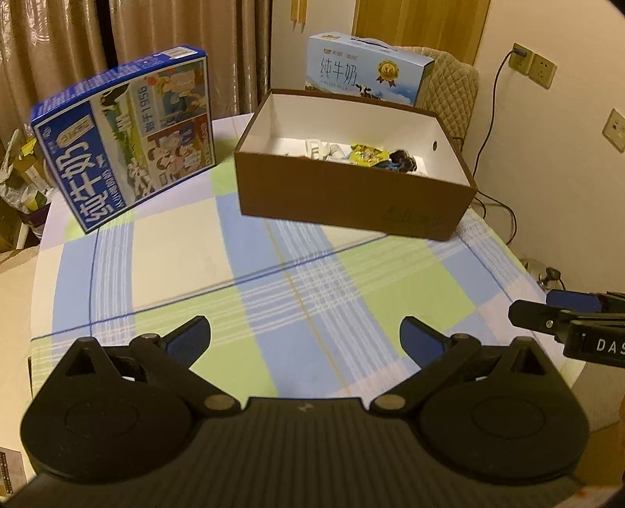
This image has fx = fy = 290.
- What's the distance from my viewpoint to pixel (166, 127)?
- 384 millimeters
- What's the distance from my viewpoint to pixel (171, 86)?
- 341 millimeters
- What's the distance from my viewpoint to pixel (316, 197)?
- 398 millimeters
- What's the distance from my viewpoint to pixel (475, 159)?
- 910 millimeters
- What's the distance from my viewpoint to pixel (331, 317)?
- 352 millimeters
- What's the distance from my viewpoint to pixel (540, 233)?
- 730 millimeters
